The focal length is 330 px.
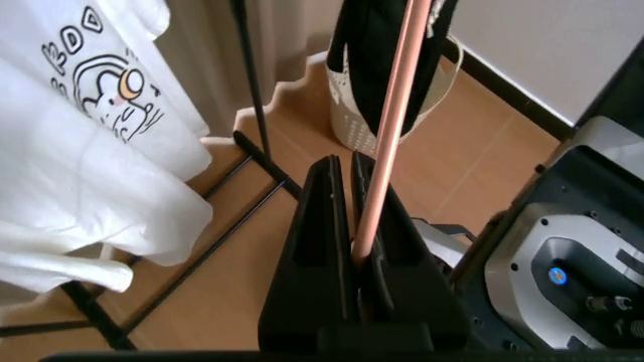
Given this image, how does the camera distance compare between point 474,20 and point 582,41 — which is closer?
point 582,41

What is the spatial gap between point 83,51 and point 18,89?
0.148m

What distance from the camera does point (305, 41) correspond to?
3.943 feet

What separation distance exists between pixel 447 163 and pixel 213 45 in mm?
968

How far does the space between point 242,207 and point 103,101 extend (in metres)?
0.744

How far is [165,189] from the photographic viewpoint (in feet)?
2.067

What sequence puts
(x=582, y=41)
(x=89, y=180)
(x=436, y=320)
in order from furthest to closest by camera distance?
(x=582, y=41) → (x=89, y=180) → (x=436, y=320)

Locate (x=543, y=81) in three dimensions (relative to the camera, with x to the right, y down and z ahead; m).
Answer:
(0.897, -0.397, 1.301)

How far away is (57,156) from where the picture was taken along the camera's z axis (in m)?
0.366

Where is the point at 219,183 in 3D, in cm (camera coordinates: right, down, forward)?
(-37.0, 0.9, 122.2)

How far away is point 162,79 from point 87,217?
1.287 feet

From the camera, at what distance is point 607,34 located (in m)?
1.048

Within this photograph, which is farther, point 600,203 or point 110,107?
point 110,107

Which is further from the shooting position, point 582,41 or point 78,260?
point 582,41

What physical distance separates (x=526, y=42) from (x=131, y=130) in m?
1.378

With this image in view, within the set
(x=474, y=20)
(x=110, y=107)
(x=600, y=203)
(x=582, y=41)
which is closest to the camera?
(x=600, y=203)

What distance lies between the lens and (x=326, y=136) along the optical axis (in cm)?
134.2

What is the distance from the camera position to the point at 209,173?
1.250 metres

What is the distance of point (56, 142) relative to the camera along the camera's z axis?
0.364 metres

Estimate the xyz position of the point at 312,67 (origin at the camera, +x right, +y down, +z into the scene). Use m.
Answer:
(-0.031, -0.503, 1.459)

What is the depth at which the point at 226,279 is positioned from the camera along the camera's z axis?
1.126 metres

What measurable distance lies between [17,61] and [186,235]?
1.748 ft

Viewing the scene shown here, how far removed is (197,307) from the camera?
1.089 m
